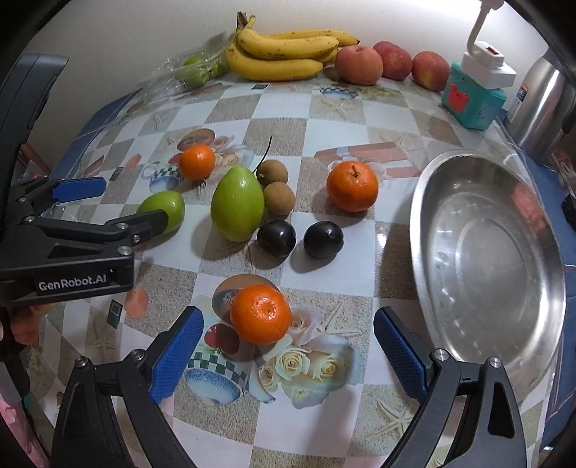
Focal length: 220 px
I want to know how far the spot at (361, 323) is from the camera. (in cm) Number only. 13.7
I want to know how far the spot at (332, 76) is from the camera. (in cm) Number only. 26.6
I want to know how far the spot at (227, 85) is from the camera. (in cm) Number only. 28.1
